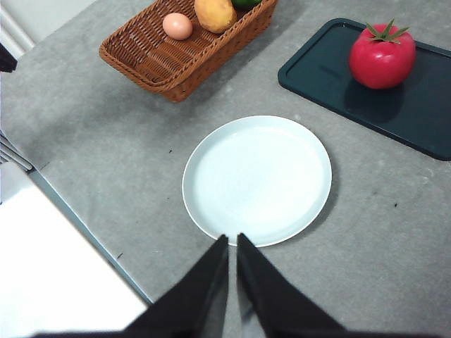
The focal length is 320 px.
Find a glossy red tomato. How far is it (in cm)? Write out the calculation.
Position in the image: (382, 57)
Opposite edges: (356, 39), (410, 71)
Apparent size = √((410 − 356)² + (71 − 39)²) = 63 px
Actual size ≈ 7.7 cm
Distance = focal length × actual size ÷ apparent size = 320 × 7.7 ÷ 63 = 39.1 cm
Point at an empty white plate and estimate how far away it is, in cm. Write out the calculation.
Position in the image: (257, 179)
Opposite edges: (185, 166), (329, 193)
Apparent size = √((329 − 185)² + (193 − 166)²) = 147 px
Actual size ≈ 18.5 cm
Distance = focal length × actual size ÷ apparent size = 320 × 18.5 ÷ 147 = 40.3 cm
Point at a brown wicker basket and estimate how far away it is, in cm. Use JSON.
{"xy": [180, 59], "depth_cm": 55.4}
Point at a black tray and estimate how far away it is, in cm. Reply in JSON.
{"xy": [416, 116], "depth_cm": 39.8}
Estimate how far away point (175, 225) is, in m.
0.400
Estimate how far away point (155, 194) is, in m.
0.431
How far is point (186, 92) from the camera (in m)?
0.503
